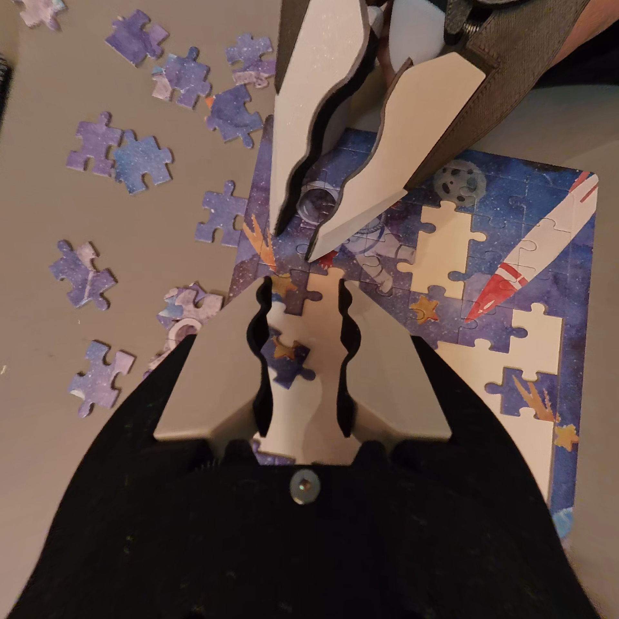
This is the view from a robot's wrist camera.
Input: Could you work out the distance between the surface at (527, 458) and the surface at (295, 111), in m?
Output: 0.221
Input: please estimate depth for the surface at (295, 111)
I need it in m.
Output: 0.112
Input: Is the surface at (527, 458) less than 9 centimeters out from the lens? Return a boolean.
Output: False
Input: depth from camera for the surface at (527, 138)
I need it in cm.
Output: 16.9
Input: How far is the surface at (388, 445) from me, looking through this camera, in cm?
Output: 6.5
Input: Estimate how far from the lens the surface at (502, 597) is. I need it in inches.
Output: 1.5
